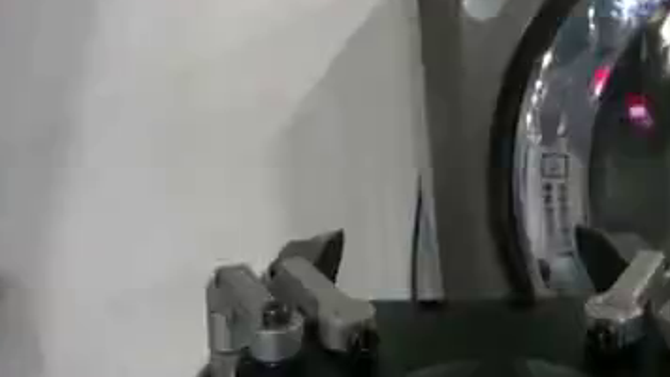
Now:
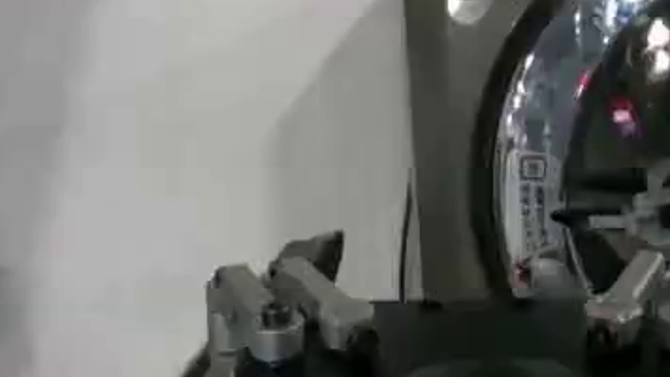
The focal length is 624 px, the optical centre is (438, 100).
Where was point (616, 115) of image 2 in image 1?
[633, 111]
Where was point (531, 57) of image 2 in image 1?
[549, 53]
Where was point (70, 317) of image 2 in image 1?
[79, 325]
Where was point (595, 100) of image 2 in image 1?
[613, 96]
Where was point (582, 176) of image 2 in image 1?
[602, 173]
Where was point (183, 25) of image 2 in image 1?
[187, 28]
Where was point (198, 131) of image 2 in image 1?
[204, 134]
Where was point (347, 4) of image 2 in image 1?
[352, 4]
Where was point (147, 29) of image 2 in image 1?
[151, 33]
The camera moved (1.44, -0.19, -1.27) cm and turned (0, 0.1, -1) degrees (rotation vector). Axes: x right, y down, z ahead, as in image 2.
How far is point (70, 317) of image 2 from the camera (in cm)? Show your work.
Same point in image 1: (79, 325)
Lens distortion: small
Corrected for the turn = (79, 325) rotated by (0, -0.1, 1) degrees = (74, 319)
Disparity in x = 74 - 70 = 4 px, too small to triangulate
Depth by eye ≈ 134.9 cm
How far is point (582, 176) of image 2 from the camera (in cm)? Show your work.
Same point in image 1: (602, 173)
Lens distortion: small
Corrected for the turn = (602, 173) rotated by (0, -0.1, 1) degrees = (600, 176)
Disparity in x = 600 - 582 = 18 px
Pixels from centre = 600 - 438 = 162 px
Depth = (focal length * move right - pixels from centre * move ahead) / disparity = (624 * 1.44 - 162 * (-1.27)) / 18 = (898.56 - (-205.74)) / 18 = 1104.3 / 18 = 61.3 cm
